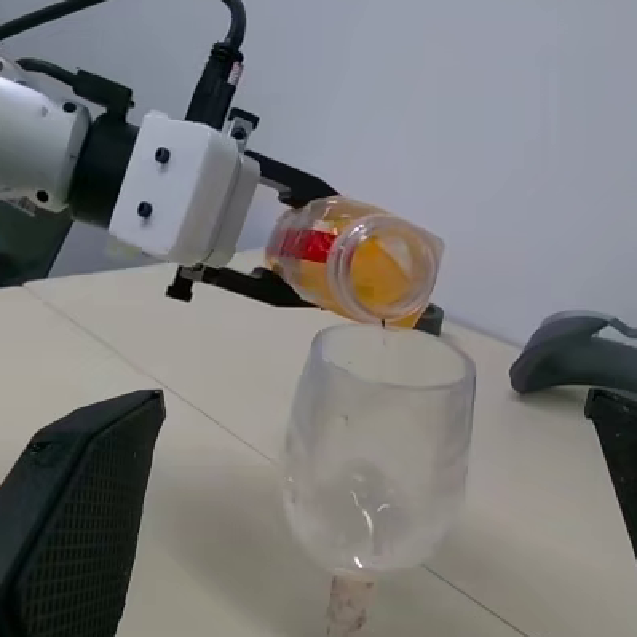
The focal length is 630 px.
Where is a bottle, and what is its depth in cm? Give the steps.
Location: (361, 262)
Endpoints: (333, 310), (374, 206)
Apparent size = sqrt((374 - 333)**2 + (310 - 206)**2) = 112 px
True size ~ 4.3 cm
Distance = focal length * true size / apparent size = 630 * 4.3 / 112 = 24.2 cm
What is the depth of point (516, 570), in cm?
36.9
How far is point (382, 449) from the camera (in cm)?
19.6
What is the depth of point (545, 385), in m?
0.573
